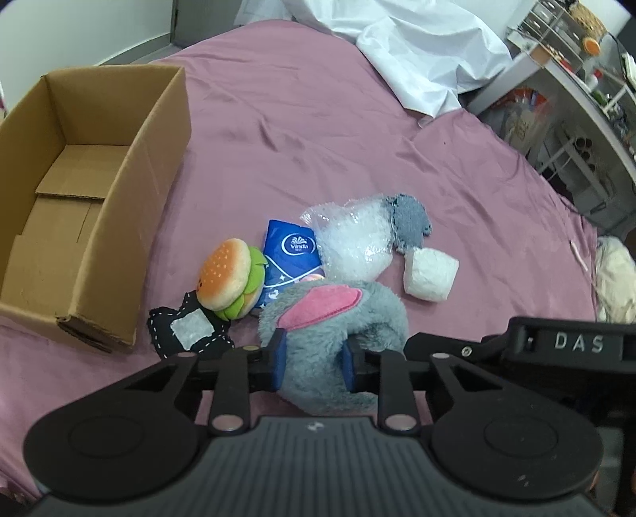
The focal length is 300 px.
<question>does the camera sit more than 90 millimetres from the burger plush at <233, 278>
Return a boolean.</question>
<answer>true</answer>
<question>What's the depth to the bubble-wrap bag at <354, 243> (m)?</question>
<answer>Roughly 0.215 metres from the viewpoint.</answer>
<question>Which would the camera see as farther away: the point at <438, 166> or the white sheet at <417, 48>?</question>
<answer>The white sheet at <417, 48> is further.</answer>
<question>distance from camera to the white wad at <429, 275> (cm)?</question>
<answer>Approximately 22.3 centimetres.</answer>
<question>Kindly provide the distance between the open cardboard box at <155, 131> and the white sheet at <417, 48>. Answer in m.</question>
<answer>0.627 metres</answer>
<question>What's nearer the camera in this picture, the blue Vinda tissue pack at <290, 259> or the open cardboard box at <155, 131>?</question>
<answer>The open cardboard box is closest.</answer>
